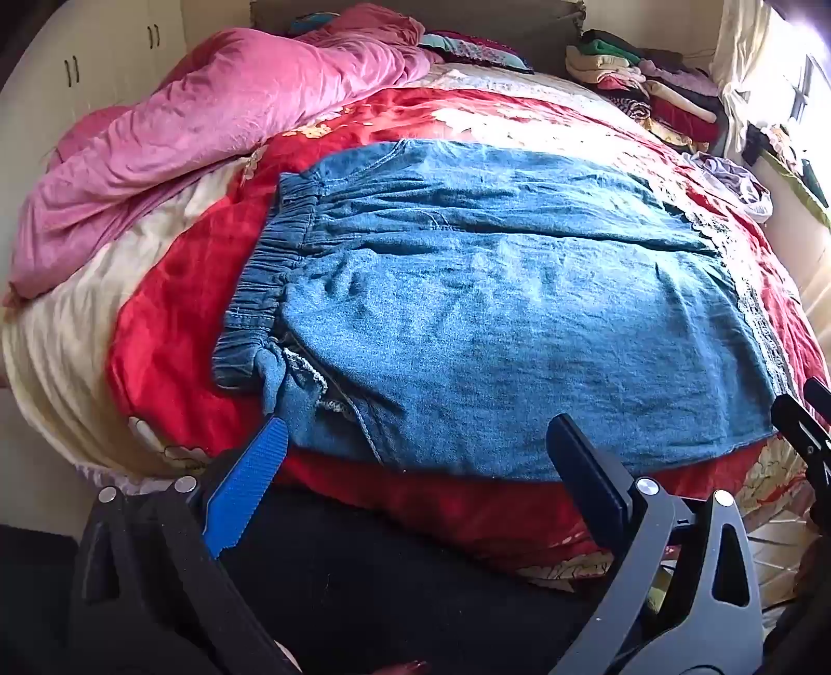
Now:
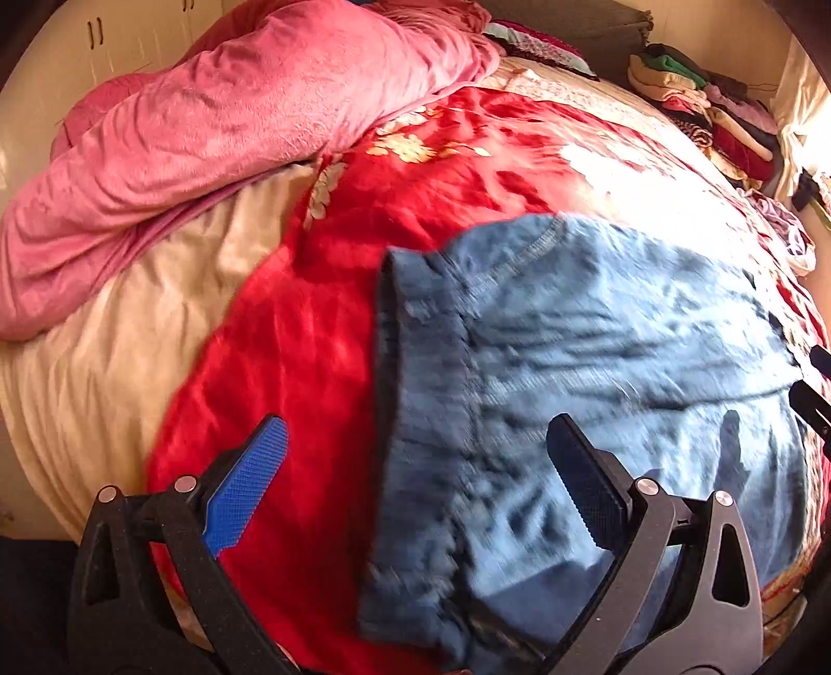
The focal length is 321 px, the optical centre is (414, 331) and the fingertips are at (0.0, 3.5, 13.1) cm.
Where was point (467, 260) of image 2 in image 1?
[327, 171]
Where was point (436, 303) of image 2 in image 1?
[301, 193]
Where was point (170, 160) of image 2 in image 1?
[155, 151]
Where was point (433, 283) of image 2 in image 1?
[301, 184]
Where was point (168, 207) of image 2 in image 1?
[153, 185]
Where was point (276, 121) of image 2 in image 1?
[223, 123]
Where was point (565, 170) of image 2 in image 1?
[428, 121]
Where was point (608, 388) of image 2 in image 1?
[414, 213]
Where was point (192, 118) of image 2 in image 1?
[169, 123]
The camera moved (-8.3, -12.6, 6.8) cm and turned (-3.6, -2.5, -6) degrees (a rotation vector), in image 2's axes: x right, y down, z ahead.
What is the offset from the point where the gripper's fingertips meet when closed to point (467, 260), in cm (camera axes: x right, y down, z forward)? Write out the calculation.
In image 1: (327, 171)
Lens distortion: too large to triangulate
Depth ≈ 18.3 cm
Right of the camera = (x - centre x) × depth / focal length = (467 - 414) × 18.3 / 321 = 3.0 cm
Down from the camera = (y - centre y) × depth / focal length = (260 - 331) × 18.3 / 321 = -4.0 cm
From the fingertips = (right, down, depth) - fingertips = (3.0, -4.0, 18.3) - (0.0, 3.5, 13.1) = (3.0, -7.5, 5.2) cm
Is that point where the fingertips would close? no
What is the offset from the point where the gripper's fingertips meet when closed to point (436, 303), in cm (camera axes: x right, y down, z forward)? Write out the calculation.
In image 1: (301, 193)
Lens distortion: too large to triangulate
Depth ≈ 16.8 cm
Right of the camera = (x - centre x) × depth / focal length = (436 - 414) × 16.8 / 321 = 1.2 cm
Down from the camera = (y - centre y) × depth / focal length = (303 - 331) × 16.8 / 321 = -1.5 cm
From the fingertips = (right, down, depth) - fingertips = (1.2, -1.5, 16.8) - (0.0, 3.5, 13.1) = (1.2, -5.0, 3.7) cm
Is that point where the fingertips would close? no
